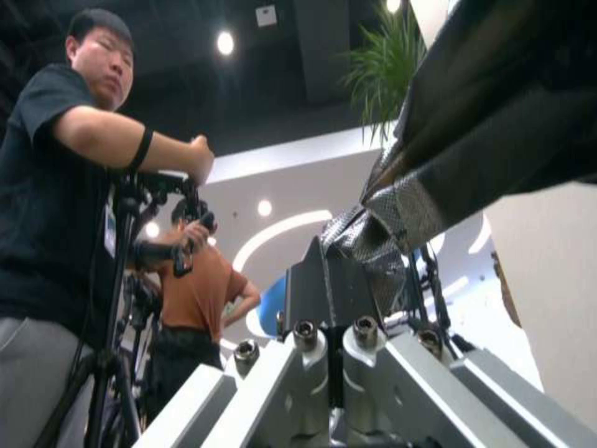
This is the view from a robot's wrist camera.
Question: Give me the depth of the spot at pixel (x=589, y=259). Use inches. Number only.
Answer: 14.8

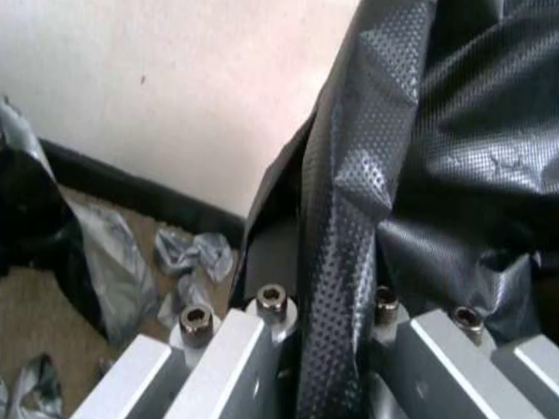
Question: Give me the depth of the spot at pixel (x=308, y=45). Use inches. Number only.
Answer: 14.3

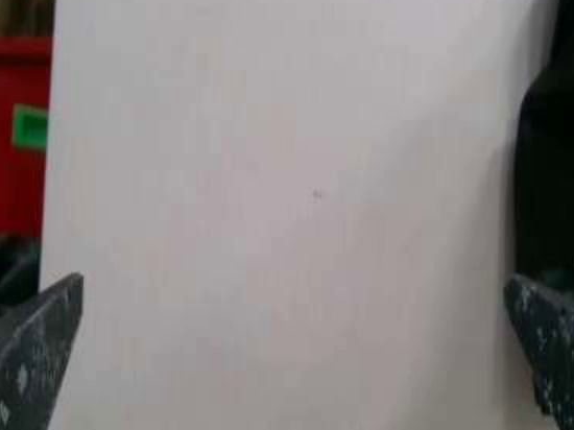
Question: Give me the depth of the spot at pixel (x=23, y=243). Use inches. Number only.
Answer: 22.5

